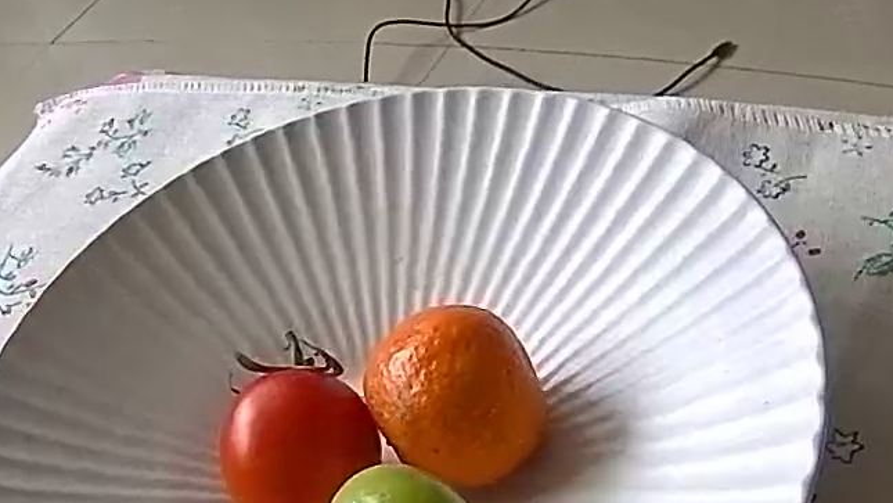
With respect to the tangerine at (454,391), the plate at (654,298) is positioned to the right in the frame.
The horizontal direction the red tomato at (299,435) must move in the image to reach the plate at (654,298) is right.
Vertical direction in the photo, the tangerine to the plate at (654,298): up.
Considering only the image's vertical axis, the way the plate at (654,298) lies from the red tomato at (299,435) is up.
